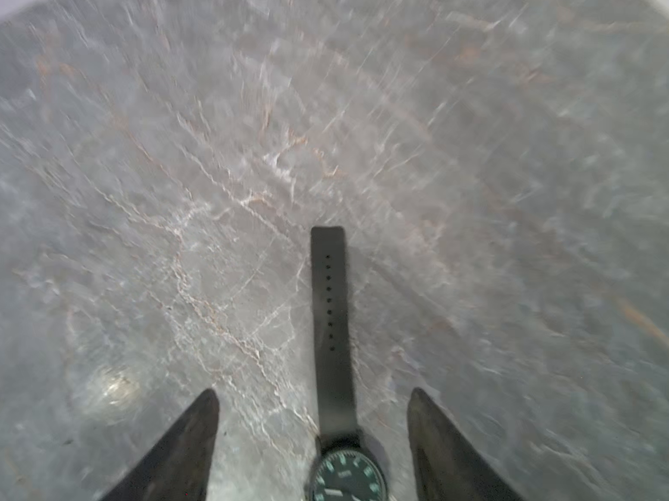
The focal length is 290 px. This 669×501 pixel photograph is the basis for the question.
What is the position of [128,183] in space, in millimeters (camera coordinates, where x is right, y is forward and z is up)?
(-134, 176, 41)

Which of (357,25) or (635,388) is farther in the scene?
(357,25)

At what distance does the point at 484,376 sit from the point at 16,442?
0.259 metres

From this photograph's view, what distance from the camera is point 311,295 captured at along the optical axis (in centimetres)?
17.5

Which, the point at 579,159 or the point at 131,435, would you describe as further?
the point at 579,159

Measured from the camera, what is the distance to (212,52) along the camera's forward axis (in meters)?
0.201

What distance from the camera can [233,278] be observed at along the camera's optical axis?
0.562 feet

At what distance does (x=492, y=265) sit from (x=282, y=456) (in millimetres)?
161

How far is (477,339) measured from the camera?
7.09 inches

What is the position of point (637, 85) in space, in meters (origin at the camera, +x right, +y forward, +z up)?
(0.221, 0.231, 0.113)

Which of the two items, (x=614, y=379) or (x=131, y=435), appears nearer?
(x=131, y=435)

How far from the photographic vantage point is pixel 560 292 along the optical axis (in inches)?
7.54

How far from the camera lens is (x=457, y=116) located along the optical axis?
0.210 metres

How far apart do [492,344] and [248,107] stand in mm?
210

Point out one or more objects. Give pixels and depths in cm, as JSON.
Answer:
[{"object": "tabletop", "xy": [117, 171], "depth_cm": 17.6}, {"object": "watch", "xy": [331, 306], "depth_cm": 17.3}]

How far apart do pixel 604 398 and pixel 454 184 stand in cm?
14.2

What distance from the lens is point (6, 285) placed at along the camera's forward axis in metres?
0.156

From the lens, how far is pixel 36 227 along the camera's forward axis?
0.164 metres
